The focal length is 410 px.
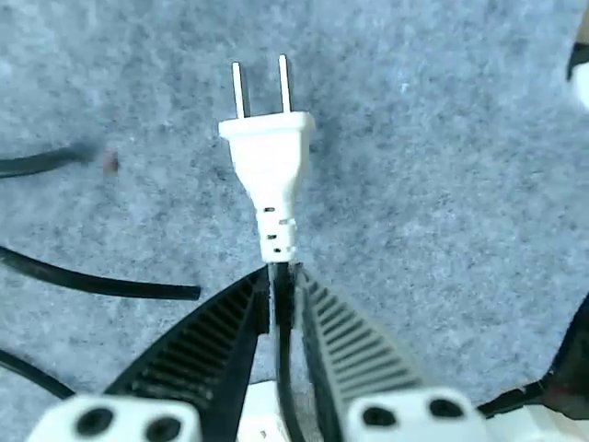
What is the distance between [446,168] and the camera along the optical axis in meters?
0.125

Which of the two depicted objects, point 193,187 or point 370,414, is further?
point 193,187

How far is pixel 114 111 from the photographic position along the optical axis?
11.4 centimetres

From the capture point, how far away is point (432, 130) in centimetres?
11.8

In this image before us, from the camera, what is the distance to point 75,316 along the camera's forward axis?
15.8 centimetres

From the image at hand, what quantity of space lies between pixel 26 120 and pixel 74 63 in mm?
23

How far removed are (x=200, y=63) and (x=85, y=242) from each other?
0.073 m

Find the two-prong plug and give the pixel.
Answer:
(268, 169)

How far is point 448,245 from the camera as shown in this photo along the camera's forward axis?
0.464 ft

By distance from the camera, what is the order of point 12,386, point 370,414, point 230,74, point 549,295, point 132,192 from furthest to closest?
1. point 12,386
2. point 549,295
3. point 132,192
4. point 230,74
5. point 370,414

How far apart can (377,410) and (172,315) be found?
10.4 centimetres

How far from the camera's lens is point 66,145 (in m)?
0.119

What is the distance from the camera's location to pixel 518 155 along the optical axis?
122mm

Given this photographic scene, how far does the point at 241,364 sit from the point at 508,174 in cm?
9.5

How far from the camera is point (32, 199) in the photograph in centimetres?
12.9

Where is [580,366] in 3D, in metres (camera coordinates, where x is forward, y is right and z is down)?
(0.176, 0.121, 0.062)

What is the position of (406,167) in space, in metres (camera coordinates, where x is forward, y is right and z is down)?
(0.124, 0.033, -0.016)

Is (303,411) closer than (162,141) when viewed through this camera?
No
